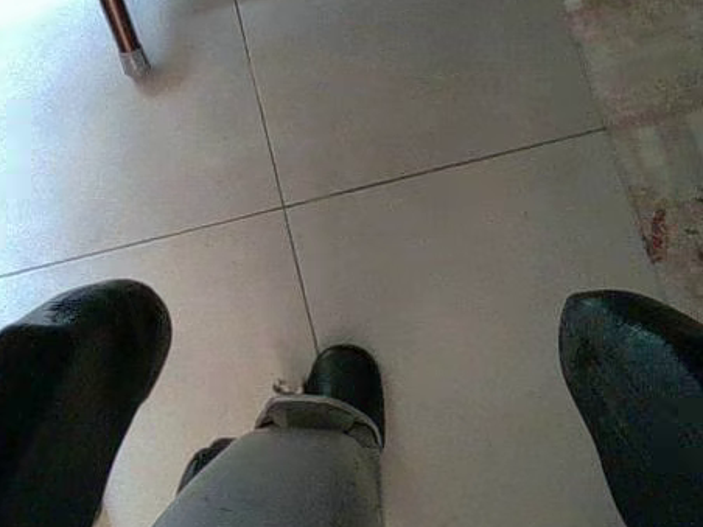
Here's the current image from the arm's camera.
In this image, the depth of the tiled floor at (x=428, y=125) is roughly 61.2 cm.
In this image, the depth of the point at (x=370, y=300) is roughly 60.9 cm.
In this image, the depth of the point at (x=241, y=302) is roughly 61.2 cm.
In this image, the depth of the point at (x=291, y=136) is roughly 60.8 cm.
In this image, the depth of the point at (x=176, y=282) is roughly 61.6 cm.
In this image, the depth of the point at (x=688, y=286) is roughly 61.5 cm.
